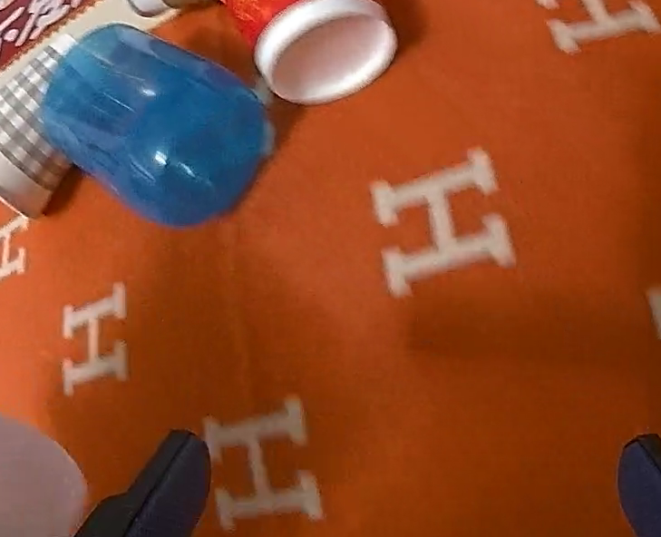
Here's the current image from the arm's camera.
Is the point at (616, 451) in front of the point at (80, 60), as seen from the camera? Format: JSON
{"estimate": true}

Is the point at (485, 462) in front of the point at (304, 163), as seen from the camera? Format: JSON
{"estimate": true}

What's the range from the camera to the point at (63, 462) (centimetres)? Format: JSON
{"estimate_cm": 17.0}

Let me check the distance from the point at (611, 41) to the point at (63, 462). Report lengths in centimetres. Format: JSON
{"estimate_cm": 26.3}

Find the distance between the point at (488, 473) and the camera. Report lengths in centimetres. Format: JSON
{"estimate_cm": 17.0}

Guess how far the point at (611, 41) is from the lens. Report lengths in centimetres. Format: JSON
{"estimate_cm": 19.5}

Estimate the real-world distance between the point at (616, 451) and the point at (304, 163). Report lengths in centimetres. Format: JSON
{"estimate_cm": 16.5}

